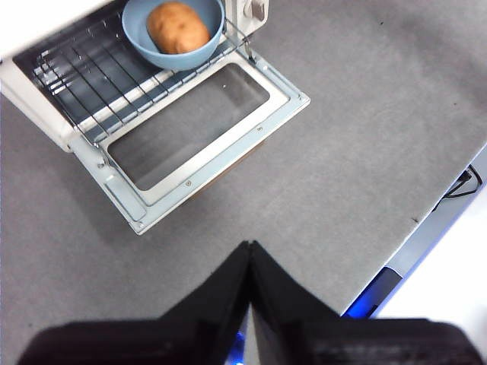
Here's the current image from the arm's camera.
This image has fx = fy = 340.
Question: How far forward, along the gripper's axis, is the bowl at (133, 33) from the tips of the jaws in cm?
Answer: ~37.9 cm

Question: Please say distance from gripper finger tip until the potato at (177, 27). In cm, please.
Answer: ~37.9 cm

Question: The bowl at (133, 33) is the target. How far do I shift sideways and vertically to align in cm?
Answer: left: 14.9 cm, up: 9.5 cm

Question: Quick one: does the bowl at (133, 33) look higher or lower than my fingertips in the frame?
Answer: higher

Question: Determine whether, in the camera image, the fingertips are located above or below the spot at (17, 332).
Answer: above

